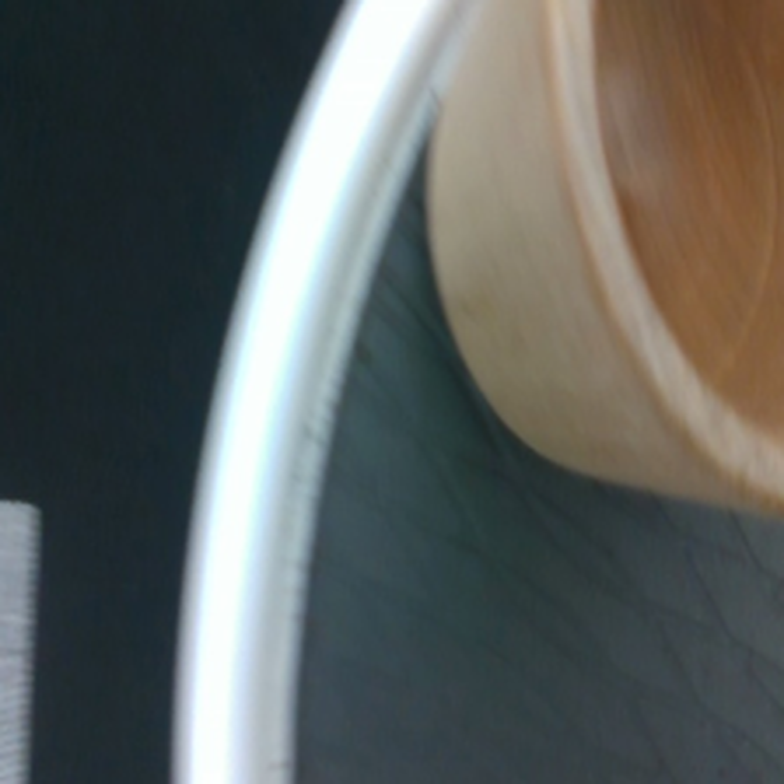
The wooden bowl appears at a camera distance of 78 millimetres.
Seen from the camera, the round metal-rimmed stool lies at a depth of 148 millimetres.
